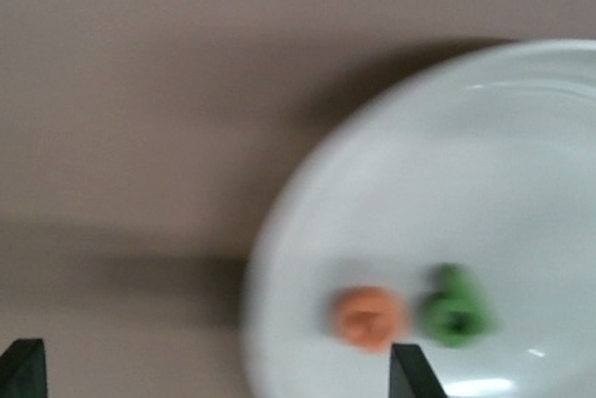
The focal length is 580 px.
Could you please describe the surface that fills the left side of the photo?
It is a plain, brownish-beige surface with some soft shadows across it.
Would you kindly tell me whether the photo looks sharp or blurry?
It looks blurry.
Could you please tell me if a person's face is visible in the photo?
No, there isn't one.
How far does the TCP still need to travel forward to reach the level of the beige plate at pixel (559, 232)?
~6.0 centimetres.
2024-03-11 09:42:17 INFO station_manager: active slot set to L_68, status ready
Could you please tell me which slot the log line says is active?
L_68
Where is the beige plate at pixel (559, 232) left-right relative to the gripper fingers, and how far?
Right by 12.6 centimetres.
